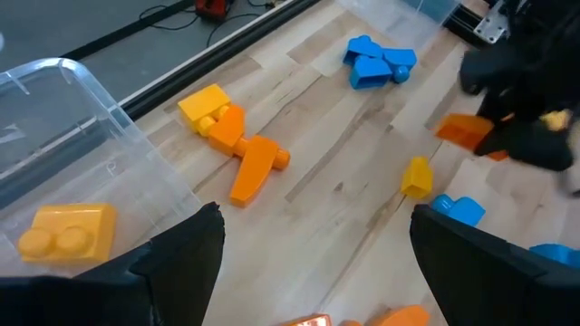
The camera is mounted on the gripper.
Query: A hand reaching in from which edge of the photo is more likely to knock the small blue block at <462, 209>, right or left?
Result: Right
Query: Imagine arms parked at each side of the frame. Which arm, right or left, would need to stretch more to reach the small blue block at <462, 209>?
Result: Left
